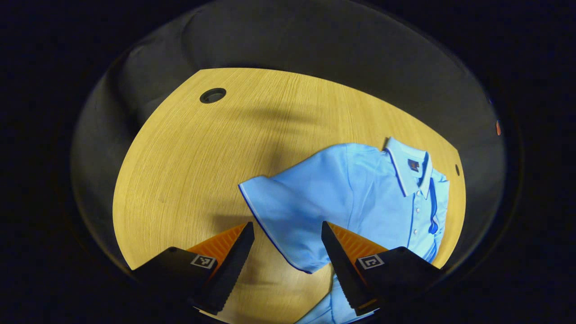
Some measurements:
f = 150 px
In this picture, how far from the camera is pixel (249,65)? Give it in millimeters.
277 millimeters, roughly.
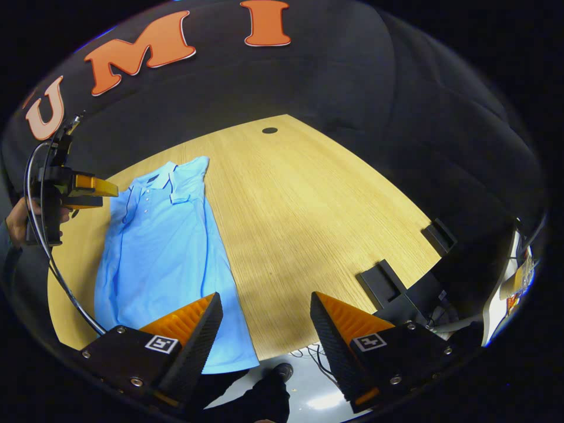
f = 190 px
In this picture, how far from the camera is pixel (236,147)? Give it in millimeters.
521 millimeters, roughly.
